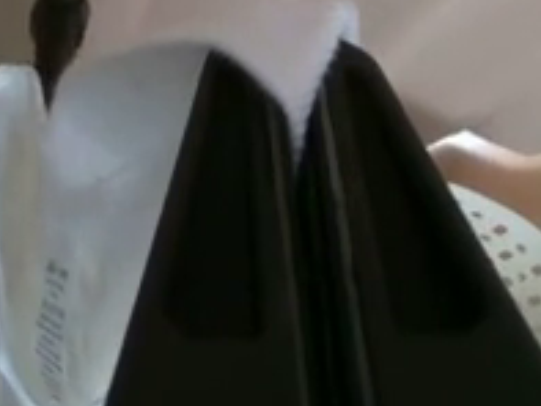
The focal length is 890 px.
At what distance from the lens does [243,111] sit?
0.113 metres

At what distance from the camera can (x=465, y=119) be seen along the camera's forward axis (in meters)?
1.418

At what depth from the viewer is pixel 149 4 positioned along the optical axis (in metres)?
1.108

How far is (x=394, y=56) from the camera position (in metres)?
1.173

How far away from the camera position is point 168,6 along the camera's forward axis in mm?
1087

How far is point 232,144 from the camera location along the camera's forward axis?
4.36 inches

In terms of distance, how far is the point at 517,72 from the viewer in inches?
48.94
